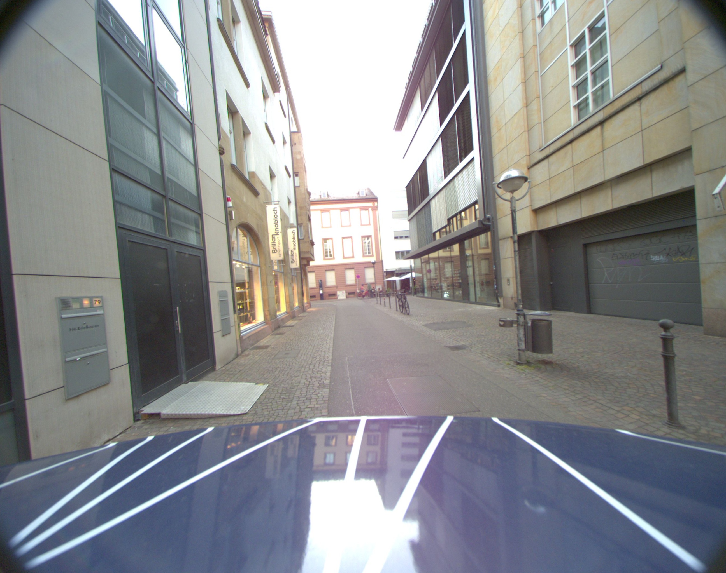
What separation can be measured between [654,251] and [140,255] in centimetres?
1086

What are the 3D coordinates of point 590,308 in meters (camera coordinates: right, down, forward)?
(7.35, 0.61, 8.28)

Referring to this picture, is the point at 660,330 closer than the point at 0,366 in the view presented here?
No

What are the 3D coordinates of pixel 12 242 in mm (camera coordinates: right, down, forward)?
(-2881, -386, 2089)

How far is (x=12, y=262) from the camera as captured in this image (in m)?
2.07

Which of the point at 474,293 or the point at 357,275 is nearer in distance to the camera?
the point at 474,293

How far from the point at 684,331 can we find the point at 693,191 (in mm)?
3154

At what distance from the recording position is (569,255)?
8.81 m

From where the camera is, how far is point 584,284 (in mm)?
8318

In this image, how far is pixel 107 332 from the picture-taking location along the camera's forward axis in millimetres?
2833

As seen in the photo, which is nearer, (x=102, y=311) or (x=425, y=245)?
(x=102, y=311)

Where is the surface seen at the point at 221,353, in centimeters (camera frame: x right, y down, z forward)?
(-299, 135, 535)

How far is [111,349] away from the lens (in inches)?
113

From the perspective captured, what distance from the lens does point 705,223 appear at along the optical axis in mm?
4971

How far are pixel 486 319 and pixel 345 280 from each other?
2645 centimetres

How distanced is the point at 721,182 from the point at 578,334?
152 inches

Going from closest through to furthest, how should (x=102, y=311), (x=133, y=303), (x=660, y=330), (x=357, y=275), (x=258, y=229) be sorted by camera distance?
(x=102, y=311) < (x=133, y=303) < (x=660, y=330) < (x=258, y=229) < (x=357, y=275)

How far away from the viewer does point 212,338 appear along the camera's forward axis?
5.06 metres

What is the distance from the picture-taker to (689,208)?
5.68 metres

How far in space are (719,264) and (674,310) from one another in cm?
184

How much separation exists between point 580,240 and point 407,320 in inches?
265

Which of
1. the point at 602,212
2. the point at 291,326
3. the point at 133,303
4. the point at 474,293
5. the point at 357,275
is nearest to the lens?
the point at 133,303

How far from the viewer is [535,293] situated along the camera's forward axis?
10.0 metres
